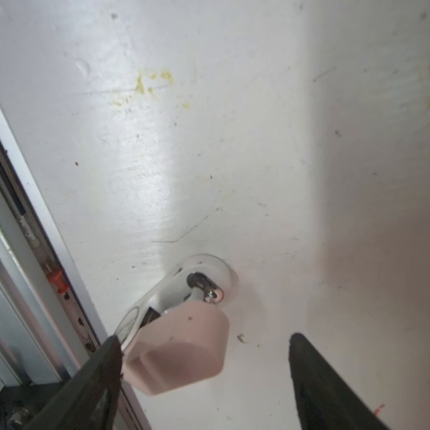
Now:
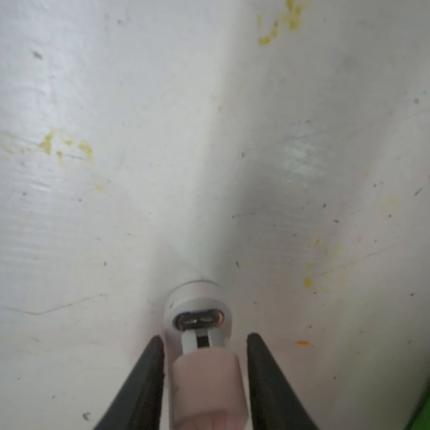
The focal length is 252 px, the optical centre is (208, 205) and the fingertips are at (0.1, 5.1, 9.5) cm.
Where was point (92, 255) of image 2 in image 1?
[199, 172]
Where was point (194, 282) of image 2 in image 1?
[296, 170]
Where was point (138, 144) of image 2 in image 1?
[203, 50]
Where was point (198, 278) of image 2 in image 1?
[299, 164]
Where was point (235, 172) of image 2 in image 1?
[299, 31]
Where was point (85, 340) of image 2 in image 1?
[218, 258]
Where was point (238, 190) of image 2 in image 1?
[309, 48]
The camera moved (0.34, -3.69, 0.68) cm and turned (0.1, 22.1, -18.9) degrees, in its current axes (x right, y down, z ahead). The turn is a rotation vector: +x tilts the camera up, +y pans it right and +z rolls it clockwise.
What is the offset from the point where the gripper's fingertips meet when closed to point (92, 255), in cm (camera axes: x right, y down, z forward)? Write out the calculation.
Match in image 1: (199, 172)
Lens distortion: small
Corrected for the turn = (199, 172) rotated by (-0.1, -22.1, 18.9) degrees = (110, 151)
Shift in y = 151 − 255 = -104 px
Pixels from centre = 151 − 205 = -54 px
Depth = (focal length × move down − pixels from centre × move ahead) ÷ shift = (252 × (-3.69) − (-54) × 0.68) ÷ (-104) = (-929.88 − (-36.72)) ÷ (-104) = -893.16 ÷ (-104) = 8.6 cm
Right of the camera = (x − centre x) × depth ÷ focal length = (92 − 208) × 8.6 ÷ 252 = -4.0 cm
Down from the camera = (y − centre y) × depth ÷ focal length = (255 − 205) × 8.6 ÷ 252 = 1.7 cm
Offset = (right, down, depth) − fingertips = (-4.0, 1.7, 8.6) − (0.1, 5.1, 9.5) = (-4.1, -3.4, -0.9) cm
Would the fingertips close on that exact spot? no
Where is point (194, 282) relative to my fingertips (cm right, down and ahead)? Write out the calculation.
Match in image 1: (296, 170)
Lens distortion: small
Corrected for the turn = (296, 170) rotated by (-0.1, -22.1, 18.9) degrees = (203, 186)
Shift in y = 186 − 282 = -96 px
Pixels from centre = 186 − 205 = -19 px
Depth = (focal length × move down − pixels from centre × move ahead) ÷ shift = (252 × (-3.69) − (-19) × 0.68) ÷ (-96) = (-929.88 − (-12.92)) ÷ (-96) = -916.96 ÷ (-96) = 9.6 cm
Right of the camera ≈ -0.5 cm
Down from the camera ≈ 2.7 cm
Offset = (right, down, depth) − fingertips = (-0.5, 2.7, 9.6) − (0.1, 5.1, 9.5) = (-0.6, -2.4, 0.1) cm
Would the fingertips close on that exact spot? no
